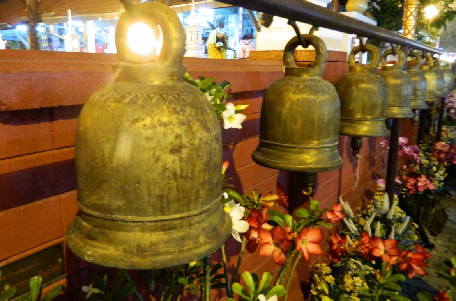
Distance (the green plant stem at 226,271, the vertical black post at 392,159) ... 3.8 ft.
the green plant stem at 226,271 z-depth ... 3.7 ft.
